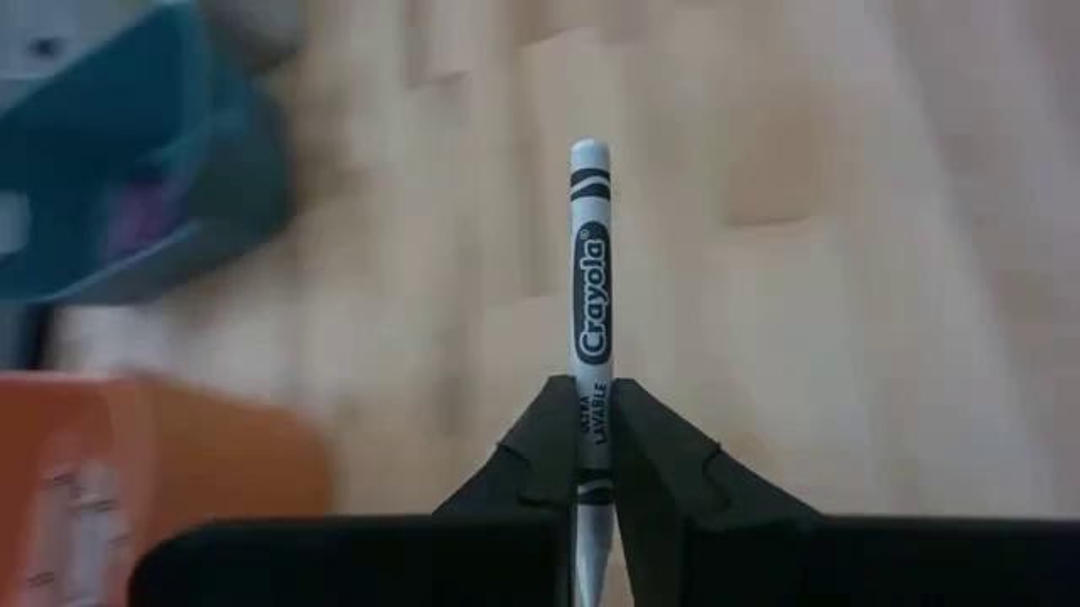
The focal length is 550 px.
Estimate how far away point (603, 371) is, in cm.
10.5
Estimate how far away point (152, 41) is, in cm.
34.0
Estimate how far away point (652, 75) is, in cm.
28.8
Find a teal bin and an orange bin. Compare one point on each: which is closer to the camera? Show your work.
Teal bin: pixel (144, 167), depth ≈ 41.4 cm
Orange bin: pixel (140, 432), depth ≈ 19.1 cm
Comparison: 19.1 < 41.4
Closer: orange bin
